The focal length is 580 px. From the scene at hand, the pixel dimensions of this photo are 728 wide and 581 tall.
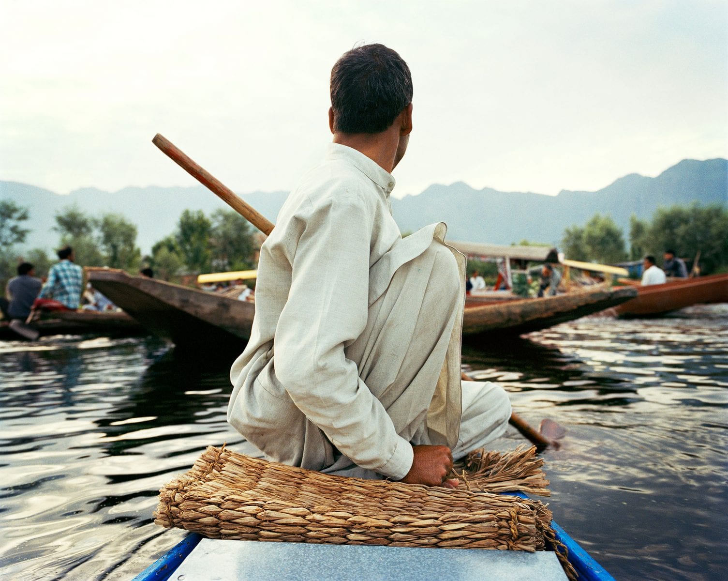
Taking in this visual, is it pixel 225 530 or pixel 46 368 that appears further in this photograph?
pixel 46 368

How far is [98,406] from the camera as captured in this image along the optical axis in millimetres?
4199

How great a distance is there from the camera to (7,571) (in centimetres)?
173

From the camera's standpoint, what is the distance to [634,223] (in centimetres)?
5700

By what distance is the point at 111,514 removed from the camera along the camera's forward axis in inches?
84.0

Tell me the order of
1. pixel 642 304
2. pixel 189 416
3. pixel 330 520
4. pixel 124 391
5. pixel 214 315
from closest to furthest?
pixel 330 520 → pixel 189 416 → pixel 124 391 → pixel 214 315 → pixel 642 304

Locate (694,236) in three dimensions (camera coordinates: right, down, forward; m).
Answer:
(25.88, -4.19, 45.09)

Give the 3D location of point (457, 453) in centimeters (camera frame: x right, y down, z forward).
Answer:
(27, 47, 165)

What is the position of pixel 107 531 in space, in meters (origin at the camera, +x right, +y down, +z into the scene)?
(-0.88, 0.83, 1.98)

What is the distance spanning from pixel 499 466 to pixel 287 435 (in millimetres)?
581

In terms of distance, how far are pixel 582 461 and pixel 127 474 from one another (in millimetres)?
2073

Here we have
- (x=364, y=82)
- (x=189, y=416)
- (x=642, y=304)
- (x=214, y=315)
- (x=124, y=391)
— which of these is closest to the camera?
(x=364, y=82)

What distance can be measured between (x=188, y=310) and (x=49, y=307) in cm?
517

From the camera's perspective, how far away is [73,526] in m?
2.04

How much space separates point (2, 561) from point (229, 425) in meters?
1.76

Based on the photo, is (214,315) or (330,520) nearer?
(330,520)

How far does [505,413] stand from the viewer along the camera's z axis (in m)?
1.73

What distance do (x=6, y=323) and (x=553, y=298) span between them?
29.1ft

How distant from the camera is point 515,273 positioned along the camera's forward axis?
55.7ft

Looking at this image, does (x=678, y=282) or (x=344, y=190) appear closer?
(x=344, y=190)

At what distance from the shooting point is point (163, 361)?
21.9 ft

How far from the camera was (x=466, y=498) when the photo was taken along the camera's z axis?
123 cm

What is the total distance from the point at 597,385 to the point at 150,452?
3.38 metres
